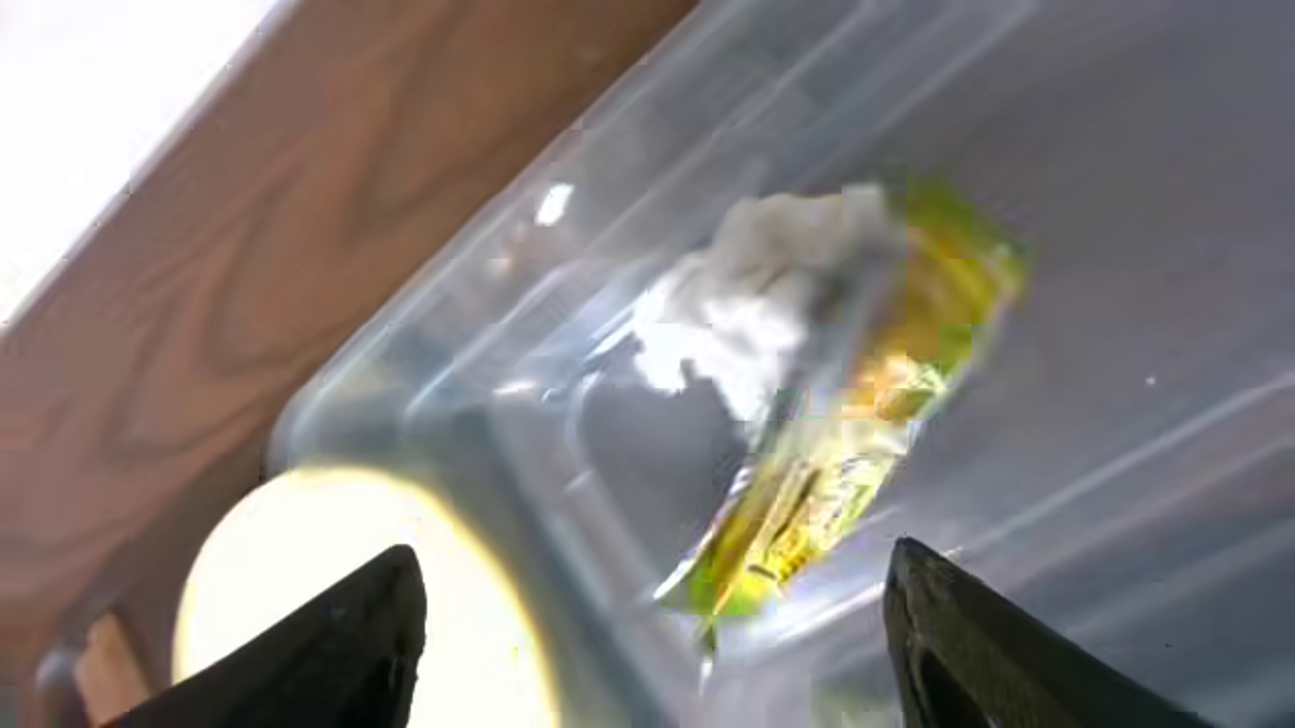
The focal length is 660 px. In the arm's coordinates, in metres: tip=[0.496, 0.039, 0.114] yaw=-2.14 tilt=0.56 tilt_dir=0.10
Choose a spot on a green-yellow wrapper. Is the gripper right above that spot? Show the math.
Green-yellow wrapper: pixel (848, 476)
Going straight down, the gripper lands at: (761, 493)
Gap right in the image ≈ 0.022 m
Gap up in the image ≈ 0.005 m
Image right, in the arm's axes = (cos(yaw), sin(yaw)) = (cos(-2.14), sin(-2.14)) = (-0.539, -0.842)
Image up, in the arm's axes = (-sin(yaw), cos(yaw)) = (0.842, -0.539)
Move = gap right · image right + gap up · image up = 0.022 · (-0.539, -0.842) + 0.005 · (0.842, -0.539) = (-0.008, -0.021) m
Target = tip + move = (0.496, 0.039) + (-0.008, -0.021) = (0.488, 0.018) m
Distance to move = √((-0.008)² + (-0.021)²) = 0.022 m
Lined up (within 0.02 m)? 0.022 ≥ 0.02, so no
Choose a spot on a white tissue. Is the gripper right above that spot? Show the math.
White tissue: pixel (759, 304)
Going straight down, the gripper lands at: (761, 493)
Gap right in the image ≈ 0.001 m
Gap up in the image ≈ 0.050 m
Image right, in the arm's axes = (cos(yaw), sin(yaw)) = (cos(-2.14), sin(-2.14)) = (-0.539, -0.842)
Image up, in the arm's axes = (-sin(yaw), cos(yaw)) = (0.842, -0.539)
Move = gap right · image right + gap up · image up = 0.001 · (-0.539, -0.842) + 0.050 · (0.842, -0.539) = (0.042, -0.028) m
Target = tip + move = (0.496, 0.039) + (0.042, -0.028) = (0.538, 0.011) m
Distance to move = √(0.042² + (-0.028)²) = 0.050 m
Lined up (within 0.02 m)? 0.050 ≥ 0.02, so no
